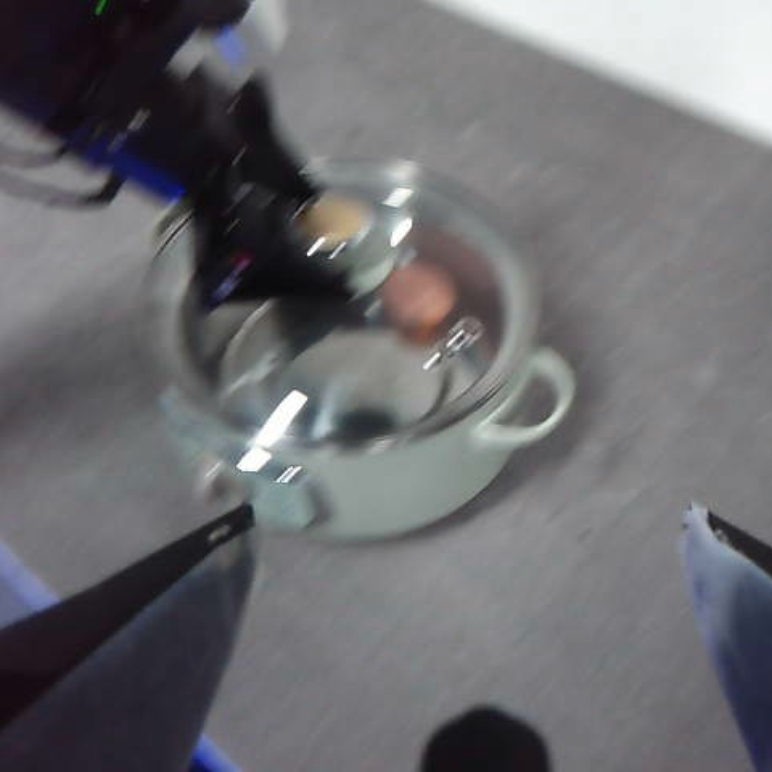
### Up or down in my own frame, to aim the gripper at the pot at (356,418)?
down

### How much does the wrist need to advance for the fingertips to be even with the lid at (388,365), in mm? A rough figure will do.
386

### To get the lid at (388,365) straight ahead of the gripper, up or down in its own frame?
down

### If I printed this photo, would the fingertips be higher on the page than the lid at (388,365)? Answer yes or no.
no

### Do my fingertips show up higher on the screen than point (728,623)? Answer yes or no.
yes

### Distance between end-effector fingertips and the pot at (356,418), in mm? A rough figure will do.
386

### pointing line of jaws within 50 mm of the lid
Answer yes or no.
no

